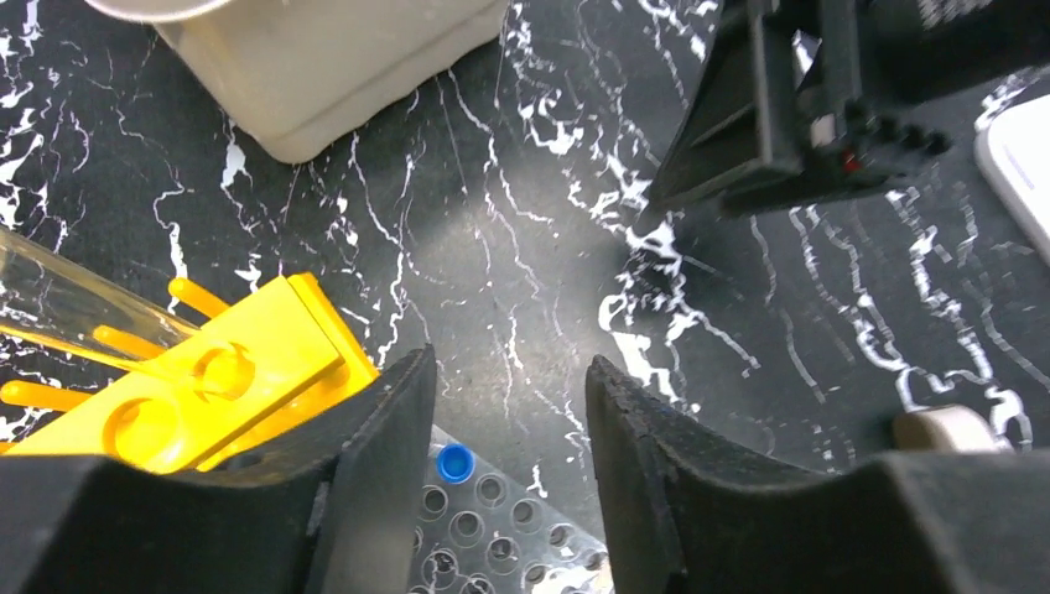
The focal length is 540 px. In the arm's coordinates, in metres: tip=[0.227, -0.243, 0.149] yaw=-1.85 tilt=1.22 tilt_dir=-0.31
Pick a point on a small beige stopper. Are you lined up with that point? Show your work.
Small beige stopper: pixel (947, 430)
Where the gripper would land if lowered straight down: (488, 423)
Error right in the picture ≈ 0.221 m
Error up in the picture ≈ -0.006 m
Picture right, in the arm's axes = (cos(yaw), sin(yaw)) = (cos(-1.85), sin(-1.85)) = (-0.276, -0.961)
Picture up, in the arm's axes = (-sin(yaw), cos(yaw)) = (0.961, -0.276)
Move = error right × picture right + error up × picture up = 0.221 × (-0.276, -0.961) + (-0.006) × (0.961, -0.276) = (-0.067, -0.211) m
Target = tip + move = (0.227, -0.243) + (-0.067, -0.211) = (0.160, -0.454) m
Length of the move = √((-0.067)² + (-0.211)²) = 0.221 m
Lined up (within 0.02 m)? 0.221 ≥ 0.02, so no
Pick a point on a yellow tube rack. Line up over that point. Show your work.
Yellow tube rack: pixel (211, 383)
Where the gripper would land if lowered straight down: (488, 423)
Error right in the picture ≈ -0.097 m
Error up in the picture ≈ 0.000 m
Picture right, in the arm's axes = (cos(yaw), sin(yaw)) = (cos(-1.85), sin(-1.85)) = (-0.276, -0.961)
Picture up, in the arm's axes = (-sin(yaw), cos(yaw)) = (0.961, -0.276)
Move = error right × picture right + error up × picture up = -0.097 × (-0.276, -0.961) + 0.000 × (0.961, -0.276) = (0.027, 0.093) m
Target = tip + move = (0.227, -0.243) + (0.027, 0.093) = (0.254, -0.150) m
Length of the move = √(0.027² + 0.093²) = 0.097 m
Already lined up (within 0.02 m)? 0.097 ≥ 0.02, so no
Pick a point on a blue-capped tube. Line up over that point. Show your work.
Blue-capped tube: pixel (457, 464)
Where the gripper would land if lowered straight down: (488, 423)
Error right in the picture ≈ -0.015 m
Error up in the picture ≈ -0.021 m
Picture right, in the arm's axes = (cos(yaw), sin(yaw)) = (cos(-1.85), sin(-1.85)) = (-0.276, -0.961)
Picture up, in the arm's axes = (-sin(yaw), cos(yaw)) = (0.961, -0.276)
Move = error right × picture right + error up × picture up = -0.015 × (-0.276, -0.961) + (-0.021) × (0.961, -0.276) = (-0.016, 0.020) m
Target = tip + move = (0.227, -0.243) + (-0.016, 0.020) = (0.211, -0.223) m
Length of the move = √((-0.016)² + 0.020²) = 0.026 m
Already lined up (within 0.02 m)? 0.026 ≥ 0.02, so no
